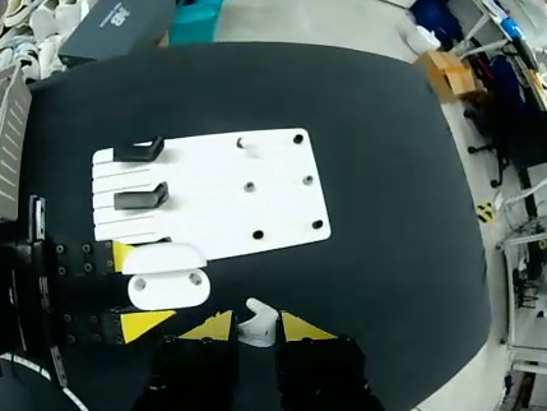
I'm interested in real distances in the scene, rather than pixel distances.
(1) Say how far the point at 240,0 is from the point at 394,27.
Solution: 53.2 inches.
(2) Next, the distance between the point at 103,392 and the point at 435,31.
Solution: 119.0 inches.
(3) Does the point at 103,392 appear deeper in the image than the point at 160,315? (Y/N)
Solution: Y.
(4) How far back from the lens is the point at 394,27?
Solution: 71.3 inches.
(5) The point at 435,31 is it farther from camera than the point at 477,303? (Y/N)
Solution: Y.
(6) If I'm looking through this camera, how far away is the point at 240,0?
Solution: 56.4 inches.
